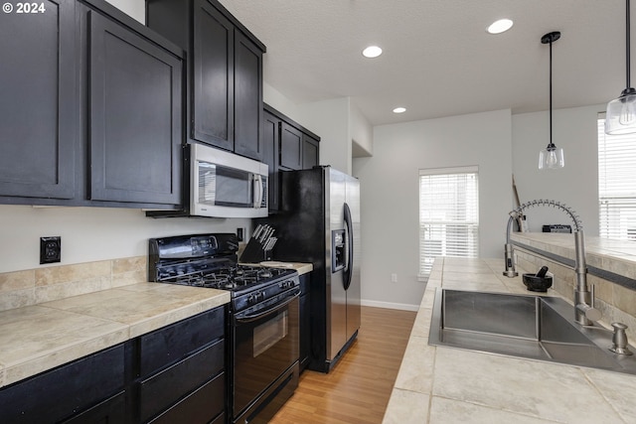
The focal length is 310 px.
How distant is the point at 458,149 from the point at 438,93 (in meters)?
1.04

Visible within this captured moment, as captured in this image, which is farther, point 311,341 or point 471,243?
point 471,243

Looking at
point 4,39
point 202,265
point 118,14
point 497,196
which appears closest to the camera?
point 4,39

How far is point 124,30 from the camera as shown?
58.6 inches

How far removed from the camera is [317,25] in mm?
2260

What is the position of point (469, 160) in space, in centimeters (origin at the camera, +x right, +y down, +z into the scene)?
(204, -70, 419)

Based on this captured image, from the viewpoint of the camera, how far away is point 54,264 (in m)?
1.49

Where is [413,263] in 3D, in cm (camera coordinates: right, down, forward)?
(137, 74, 445)

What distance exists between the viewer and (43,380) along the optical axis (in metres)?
0.92

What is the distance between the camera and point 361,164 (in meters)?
4.80

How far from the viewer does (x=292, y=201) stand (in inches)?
112

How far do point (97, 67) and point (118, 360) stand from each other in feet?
4.01

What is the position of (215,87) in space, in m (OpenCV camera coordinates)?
(-0.65, -0.79, 1.98)

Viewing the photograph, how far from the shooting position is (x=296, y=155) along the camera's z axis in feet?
10.5

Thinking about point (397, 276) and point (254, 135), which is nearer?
point (254, 135)

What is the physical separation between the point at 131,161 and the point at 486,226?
4.07m

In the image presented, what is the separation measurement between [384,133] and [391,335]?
2.81 metres

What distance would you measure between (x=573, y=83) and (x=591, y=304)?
3168mm

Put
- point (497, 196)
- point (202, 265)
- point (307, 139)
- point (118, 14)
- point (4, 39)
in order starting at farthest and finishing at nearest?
1. point (497, 196)
2. point (307, 139)
3. point (202, 265)
4. point (118, 14)
5. point (4, 39)

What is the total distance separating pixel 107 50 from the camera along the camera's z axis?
1408 millimetres

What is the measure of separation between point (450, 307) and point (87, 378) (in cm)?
156

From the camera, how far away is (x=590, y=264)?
1221 mm

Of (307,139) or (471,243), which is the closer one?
(307,139)
